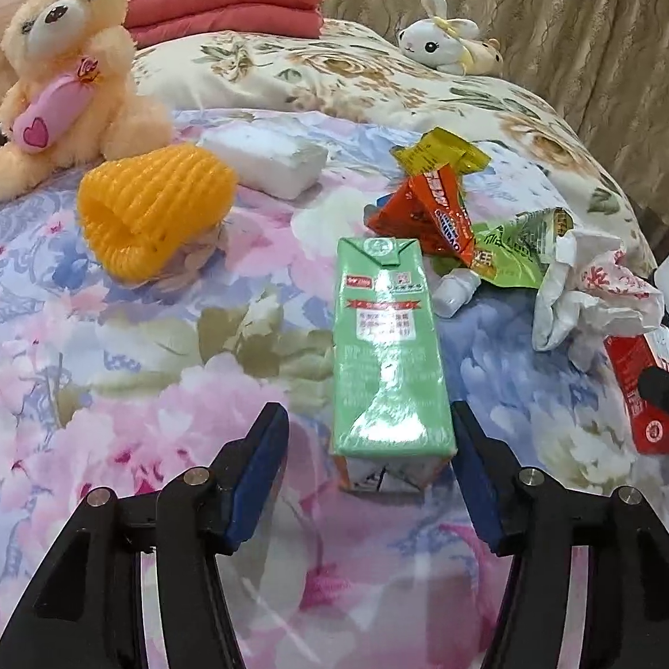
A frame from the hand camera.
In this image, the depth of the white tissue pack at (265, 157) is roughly 203 mm.
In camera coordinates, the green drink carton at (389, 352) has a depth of 105 mm.
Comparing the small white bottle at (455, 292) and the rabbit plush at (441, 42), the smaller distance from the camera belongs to the small white bottle.
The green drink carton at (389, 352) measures 32 mm across.
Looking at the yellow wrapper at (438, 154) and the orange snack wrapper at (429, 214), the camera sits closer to the orange snack wrapper.
